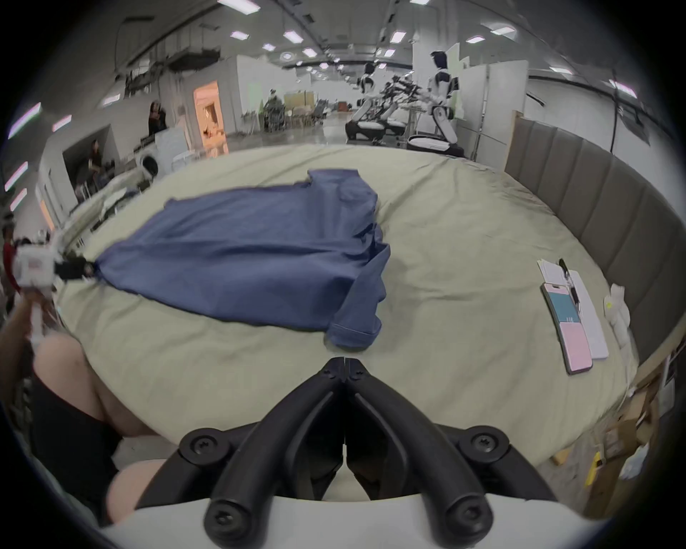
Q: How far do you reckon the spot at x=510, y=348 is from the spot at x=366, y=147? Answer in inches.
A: About 38.4 in.
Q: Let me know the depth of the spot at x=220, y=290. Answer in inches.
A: 9.0 in, roughly.
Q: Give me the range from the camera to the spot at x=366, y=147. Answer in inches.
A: Somewhere near 33.5 in.
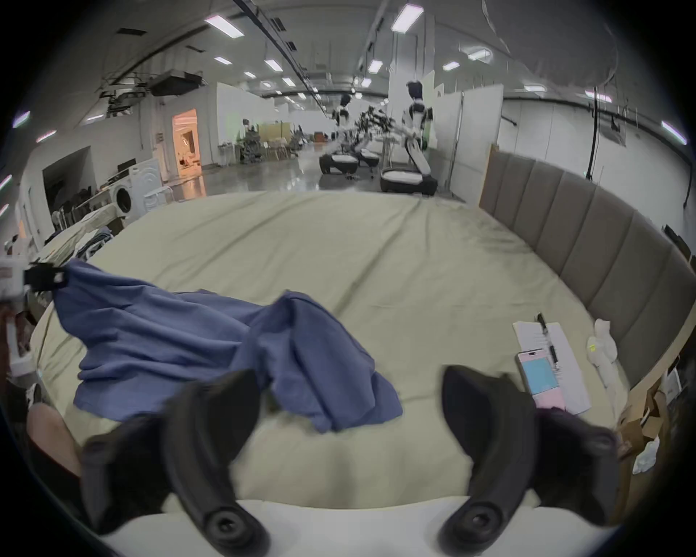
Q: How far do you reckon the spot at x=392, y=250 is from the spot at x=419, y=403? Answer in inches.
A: About 14.2 in.
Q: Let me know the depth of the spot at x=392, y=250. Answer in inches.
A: 19.6 in, roughly.
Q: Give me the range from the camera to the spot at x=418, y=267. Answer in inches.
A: Somewhere near 17.4 in.
